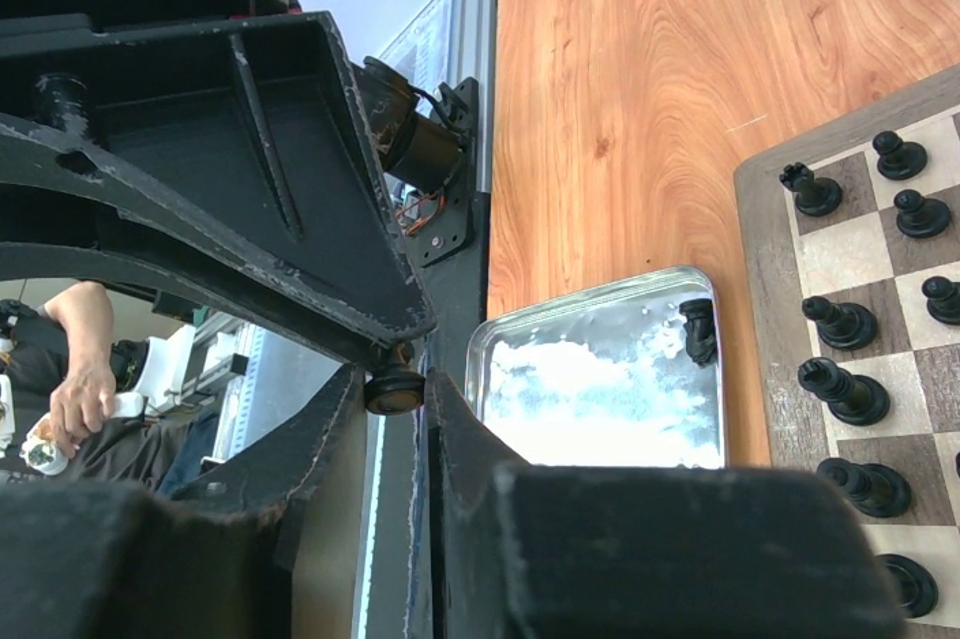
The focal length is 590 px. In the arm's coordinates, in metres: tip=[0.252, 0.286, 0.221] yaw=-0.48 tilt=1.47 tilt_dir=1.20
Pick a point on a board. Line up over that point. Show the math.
Board: at (840, 256)
Going straight down, the gripper lands at: (755, 500)
Gap right in the picture ≈ 0.072 m
Gap up in the picture ≈ 0.083 m
Picture right, in the arm's axes = (cos(yaw), sin(yaw)) = (cos(-0.48), sin(-0.48)) = (0.887, -0.462)
Picture up, in the arm's axes = (-sin(yaw), cos(yaw)) = (0.462, 0.887)
Move = gap right * picture right + gap up * picture up = 0.072 * (0.887, -0.462) + 0.083 * (0.462, 0.887) = (0.102, 0.040) m
Goal = tip + move = (0.252, 0.286) + (0.102, 0.040) = (0.354, 0.326) m
Length of the move = sqrt(0.102^2 + 0.040^2) = 0.110 m
Already lined up (within 0.02 m)? 0.110 >= 0.02, so no
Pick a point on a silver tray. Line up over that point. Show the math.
Silver tray: at (592, 394)
Going straight down, the gripper lands at: (755, 500)
Gap right in the picture ≈ -0.075 m
Gap up in the picture ≈ 0.076 m
Picture right, in the arm's axes = (cos(yaw), sin(yaw)) = (cos(-0.48), sin(-0.48)) = (0.887, -0.462)
Picture up, in the arm's axes = (-sin(yaw), cos(yaw)) = (0.462, 0.887)
Move = gap right * picture right + gap up * picture up = -0.075 * (0.887, -0.462) + 0.076 * (0.462, 0.887) = (-0.031, 0.102) m
Goal = tip + move = (0.252, 0.286) + (-0.031, 0.102) = (0.221, 0.388) m
Length of the move = sqrt((-0.031)^2 + 0.102^2) = 0.107 m
Already lined up (within 0.02 m)? 0.107 >= 0.02, so no
